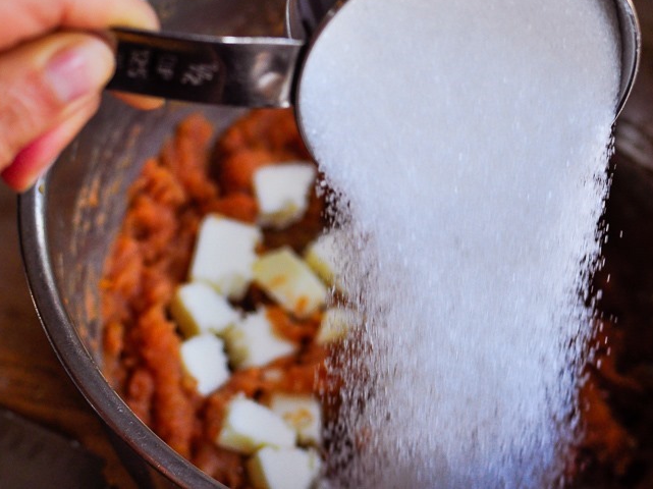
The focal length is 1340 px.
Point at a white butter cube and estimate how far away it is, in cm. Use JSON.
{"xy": [225, 255], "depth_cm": 40.2}
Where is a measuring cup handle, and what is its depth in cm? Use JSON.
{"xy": [205, 66], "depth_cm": 28.2}
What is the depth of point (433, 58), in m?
0.318
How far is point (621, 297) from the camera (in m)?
0.411
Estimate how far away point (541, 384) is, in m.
0.363
